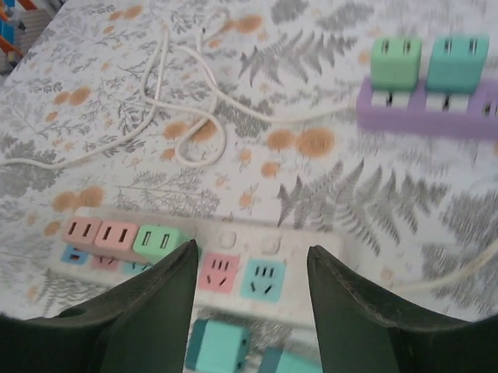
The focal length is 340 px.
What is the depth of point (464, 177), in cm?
30.6
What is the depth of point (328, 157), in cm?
35.8
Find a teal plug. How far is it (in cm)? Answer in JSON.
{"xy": [395, 56], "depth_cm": 29.6}
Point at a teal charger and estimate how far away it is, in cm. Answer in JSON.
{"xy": [459, 57], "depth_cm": 27.6}
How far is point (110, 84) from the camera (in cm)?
54.3
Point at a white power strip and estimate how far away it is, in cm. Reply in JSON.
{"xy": [252, 265], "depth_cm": 29.5}
